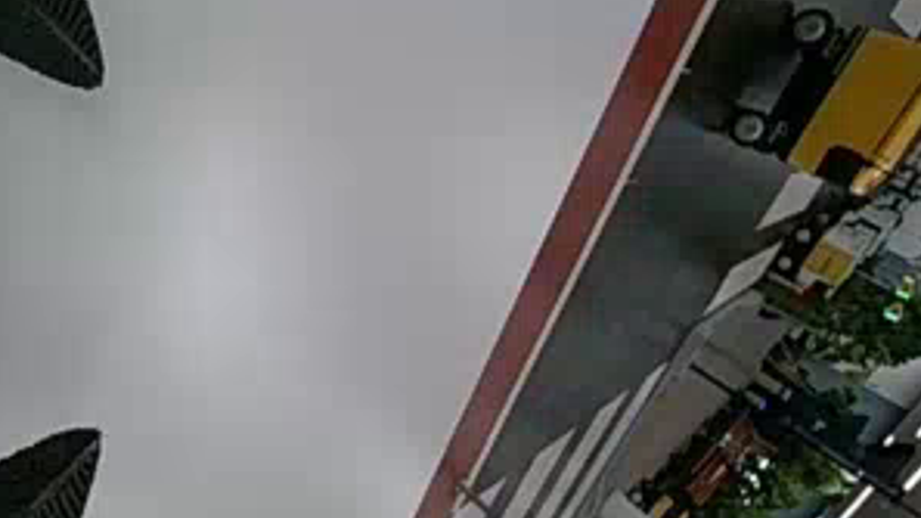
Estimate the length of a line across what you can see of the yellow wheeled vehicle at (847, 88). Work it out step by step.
True size: about 68.7 cm
Opposite edges: (811, 171), (873, 32)
Size in the image = sqrt((873 - 811)^2 + (171 - 32)^2) = 152 px
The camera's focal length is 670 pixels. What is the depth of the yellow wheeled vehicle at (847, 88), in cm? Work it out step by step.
Distance from the camera = focal length * true size / size in the image = 670 * 68.7 / 152 = 302.8 cm
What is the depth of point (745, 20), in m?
2.95
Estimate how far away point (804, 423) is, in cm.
742.6
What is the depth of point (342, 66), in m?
0.28
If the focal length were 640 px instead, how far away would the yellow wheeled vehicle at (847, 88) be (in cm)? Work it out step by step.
Distance from the camera = focal length * true size / size in the image = 640 * 68.7 / 152 = 289.3 cm
